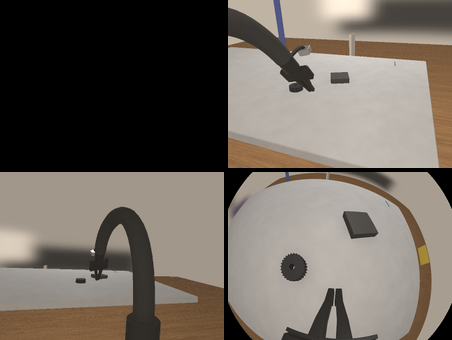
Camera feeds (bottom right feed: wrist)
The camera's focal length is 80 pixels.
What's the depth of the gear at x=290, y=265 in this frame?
approximately 133 millimetres
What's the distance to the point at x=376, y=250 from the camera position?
approximately 207 millimetres
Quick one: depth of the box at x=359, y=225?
approximately 193 millimetres
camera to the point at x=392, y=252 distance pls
approximately 221 millimetres
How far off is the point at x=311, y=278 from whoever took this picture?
approximately 152 millimetres
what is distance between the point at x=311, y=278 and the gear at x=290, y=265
approximately 53 millimetres
